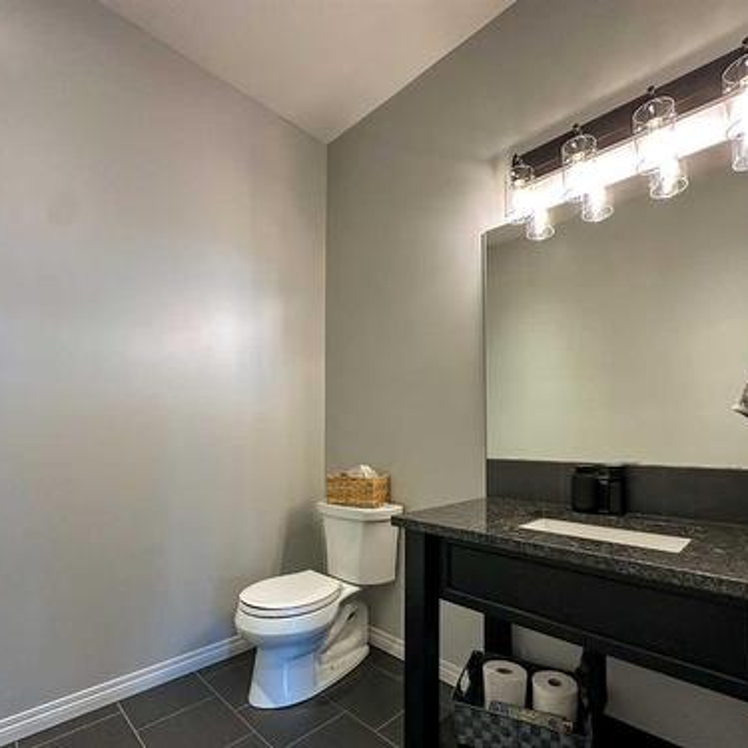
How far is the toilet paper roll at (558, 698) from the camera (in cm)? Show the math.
Opposite edges: (555, 670), (555, 716)
Physical span ≈ 13.8 cm
Span in pixels = 716 - 670 = 46 px
Focal length ≈ 480 px
Distance from the camera = focal length · physical span / span in pixels = 480 · 13.8 / 46 = 144.0 cm
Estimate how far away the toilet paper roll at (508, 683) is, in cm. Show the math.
Opposite edges: (505, 659), (505, 704)
Physical span ≈ 14.3 cm
Span in pixels = 704 - 659 = 45 px
Distance from the camera = focal length · physical span / span in pixels = 480 · 14.3 / 45 = 152.5 cm
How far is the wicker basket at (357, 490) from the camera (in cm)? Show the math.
Opposite edges: (326, 489), (389, 491)
Physical span ≈ 29.7 cm
Span in pixels = √((389 - 326)² + (491 - 489)²) = 63 px
Distance from the camera = focal length · physical span / span in pixels = 480 · 29.7 / 63 = 226.3 cm
